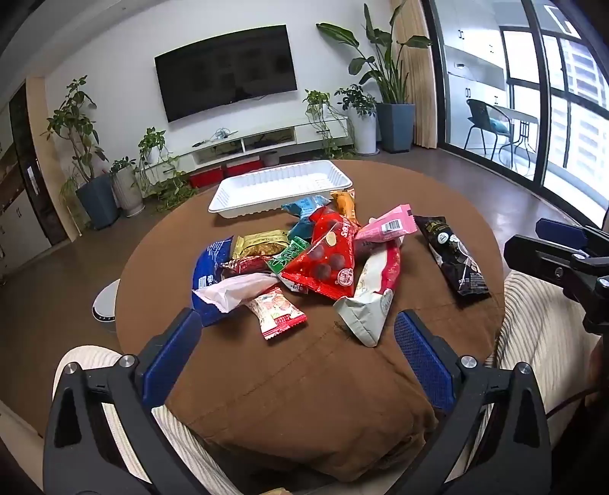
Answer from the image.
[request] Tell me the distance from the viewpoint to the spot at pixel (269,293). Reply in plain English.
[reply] The depth at the spot at pixel (269,293) is 0.27 metres.
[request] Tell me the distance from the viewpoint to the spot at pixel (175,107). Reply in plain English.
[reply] The depth at the spot at pixel (175,107) is 1.83 metres.
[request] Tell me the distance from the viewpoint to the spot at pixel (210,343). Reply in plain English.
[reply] The depth at the spot at pixel (210,343) is 0.23 metres.
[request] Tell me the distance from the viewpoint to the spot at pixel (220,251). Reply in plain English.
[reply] The depth at the spot at pixel (220,251) is 0.29 metres.
